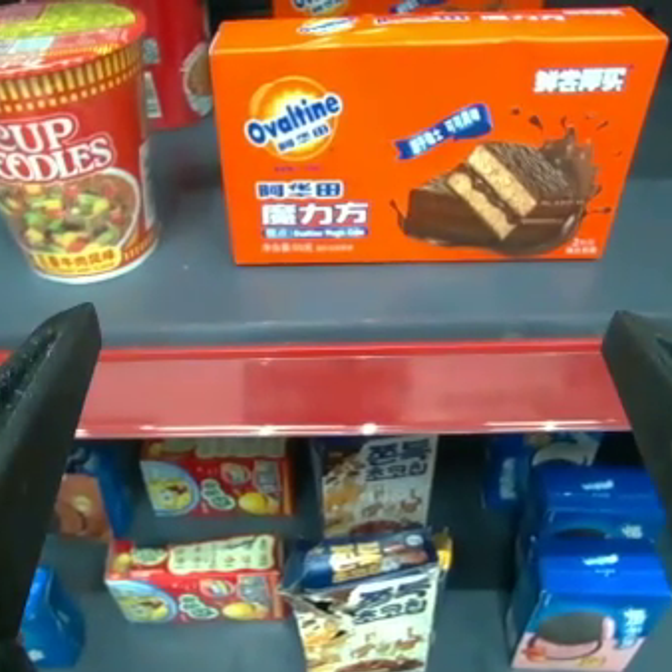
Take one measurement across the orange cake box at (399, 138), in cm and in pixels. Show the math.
True size ≈ 17.1 cm
Edge pixels: (222, 144), (639, 131)
Size in pixels = √((639 − 222)² + (144 − 131)²) = 417 px
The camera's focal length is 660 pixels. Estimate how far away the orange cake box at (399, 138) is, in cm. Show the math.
Depth = focal length × true size ÷ size in pixels = 660 × 17.1 ÷ 417 = 27.1 cm
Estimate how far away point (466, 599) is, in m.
0.615
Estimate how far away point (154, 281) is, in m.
0.310
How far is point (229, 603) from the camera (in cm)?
58.4
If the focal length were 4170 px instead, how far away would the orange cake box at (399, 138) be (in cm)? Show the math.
Depth = focal length × true size ÷ size in pixels = 4170 × 17.1 ÷ 417 = 171.0 cm
